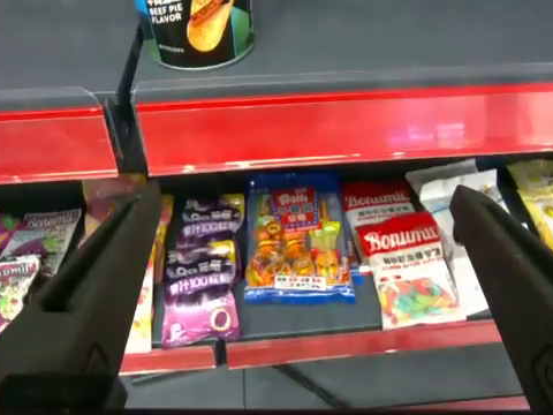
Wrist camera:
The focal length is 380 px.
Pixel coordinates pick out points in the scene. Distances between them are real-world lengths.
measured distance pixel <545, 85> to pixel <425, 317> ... 407 millimeters
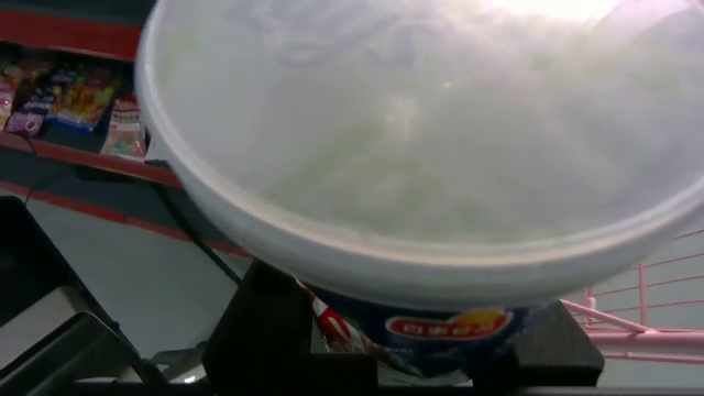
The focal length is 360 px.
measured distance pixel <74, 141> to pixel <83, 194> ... 516 millimeters
